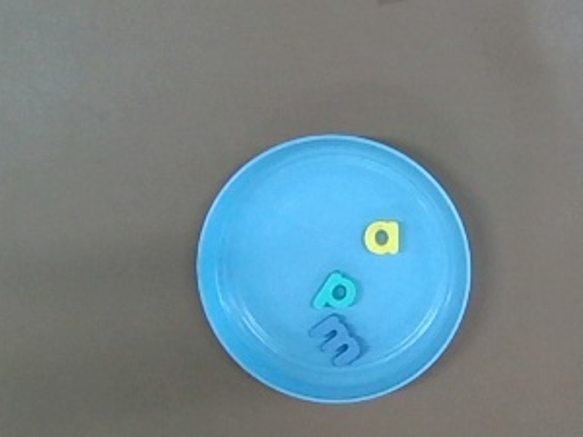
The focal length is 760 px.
the spot at column 377, row 181 range from camera - 55.1 centimetres
the spot at column 515, row 94 depth from viewpoint - 52.9 centimetres
3D distance between the spot at column 377, row 243 and the spot at column 315, row 61 - 14.1 centimetres
the spot at column 315, row 61 depth value - 55.2 centimetres
the spot at column 370, row 340 camera depth - 57.0 centimetres
the spot at column 377, row 243 distance to camera - 55.5 centimetres
